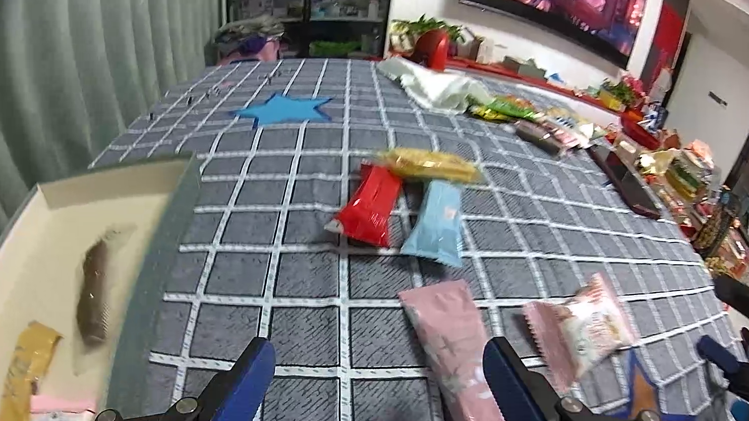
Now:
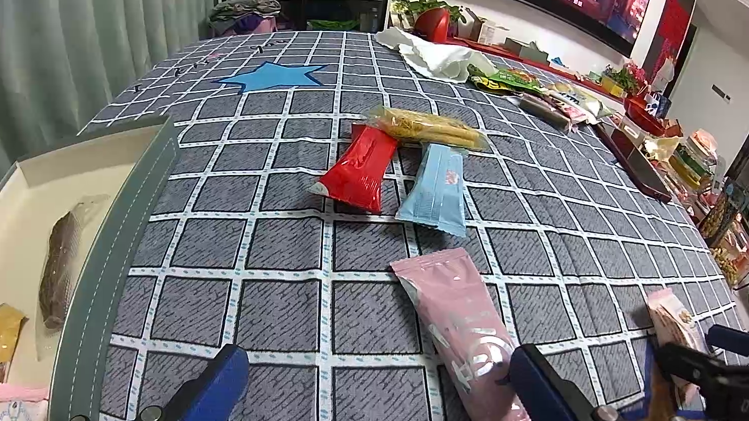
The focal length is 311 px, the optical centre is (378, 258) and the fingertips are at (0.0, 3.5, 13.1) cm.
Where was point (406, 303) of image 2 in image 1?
[411, 326]
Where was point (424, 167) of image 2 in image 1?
[426, 204]
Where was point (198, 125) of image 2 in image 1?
[218, 159]
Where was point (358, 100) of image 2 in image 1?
[365, 136]
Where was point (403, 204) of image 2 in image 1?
[407, 238]
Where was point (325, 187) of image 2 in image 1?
[340, 224]
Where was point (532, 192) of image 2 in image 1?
[524, 221]
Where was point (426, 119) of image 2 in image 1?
[427, 158]
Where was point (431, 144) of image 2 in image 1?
[432, 181]
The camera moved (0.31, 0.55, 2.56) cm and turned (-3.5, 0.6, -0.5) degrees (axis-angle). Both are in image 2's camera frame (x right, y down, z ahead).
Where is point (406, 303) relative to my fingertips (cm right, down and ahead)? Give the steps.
Same point in image 1: (411, 326)
Lens distortion: small
With the camera's turn undone = (411, 326) rotated by (3.5, -0.6, 0.5) degrees = (407, 307)
Disparity in y = 307 − 303 = 4 px, too small to triangulate
Depth ≈ 13.5 cm
Right of the camera = (x − centre x) × depth / focal length = (406 − 378) × 13.5 / 311 = 1.2 cm
Down from the camera = (y − centre y) × depth / focal length = (303 − 258) × 13.5 / 311 = 2.0 cm
From the fingertips = (right, down, depth) − fingertips = (1.2, 2.0, 13.5) − (0.0, 3.5, 13.1) = (1.2, -1.5, 0.4) cm
Would closing now pinch that exact spot? maybe
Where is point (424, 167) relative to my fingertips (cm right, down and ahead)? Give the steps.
Same point in image 1: (426, 204)
Lens distortion: too large to triangulate
Depth ≈ 17.5 cm
Right of the camera ≈ 2.7 cm
Down from the camera ≈ -5.3 cm
From the fingertips = (right, down, depth) − fingertips = (2.7, -5.3, 17.5) − (0.0, 3.5, 13.1) = (2.7, -8.8, 4.4) cm
Would closing now pinch that exact spot? no
